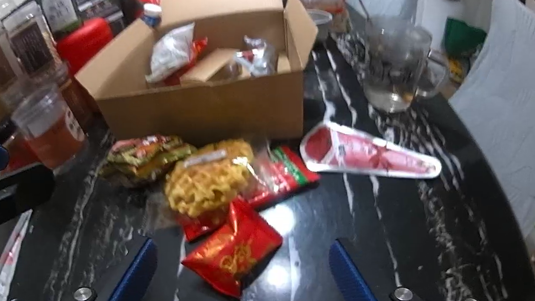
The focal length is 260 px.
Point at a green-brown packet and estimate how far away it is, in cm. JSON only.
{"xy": [145, 159], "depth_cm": 23.0}
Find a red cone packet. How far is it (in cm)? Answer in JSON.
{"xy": [368, 155], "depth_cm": 24.9}
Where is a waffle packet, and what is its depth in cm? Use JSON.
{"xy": [205, 184], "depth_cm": 21.5}
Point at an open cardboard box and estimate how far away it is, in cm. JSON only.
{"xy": [205, 111], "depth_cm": 26.4}
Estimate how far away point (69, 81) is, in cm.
32.7
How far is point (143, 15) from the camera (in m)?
0.395
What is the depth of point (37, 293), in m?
0.196
